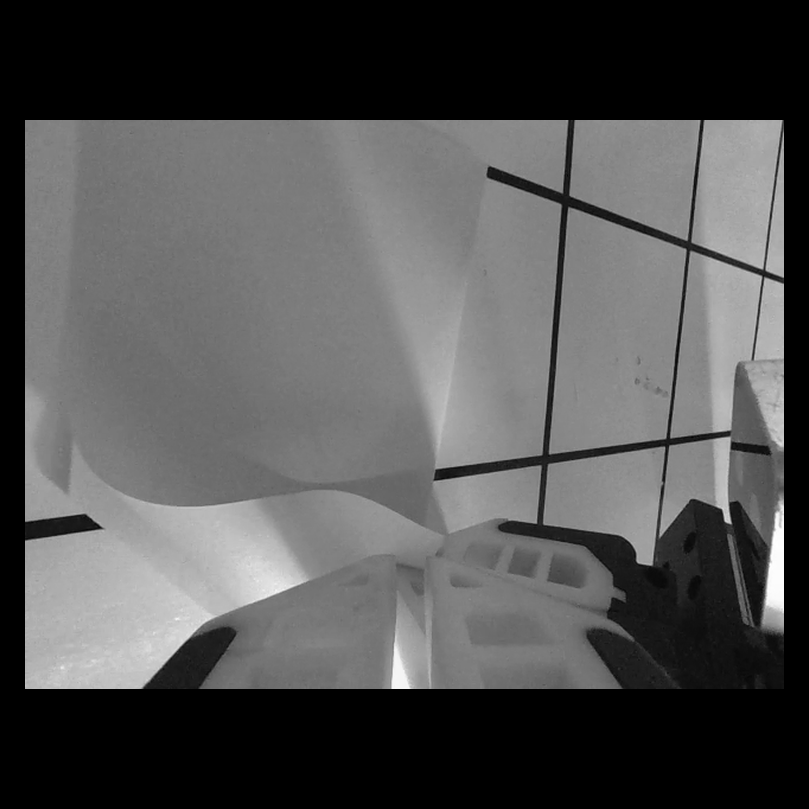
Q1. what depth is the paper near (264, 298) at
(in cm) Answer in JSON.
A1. {"result_cm": 11.6}

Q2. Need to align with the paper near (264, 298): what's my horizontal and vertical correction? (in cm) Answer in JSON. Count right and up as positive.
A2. {"right_cm": -3.6, "up_cm": 4.5}

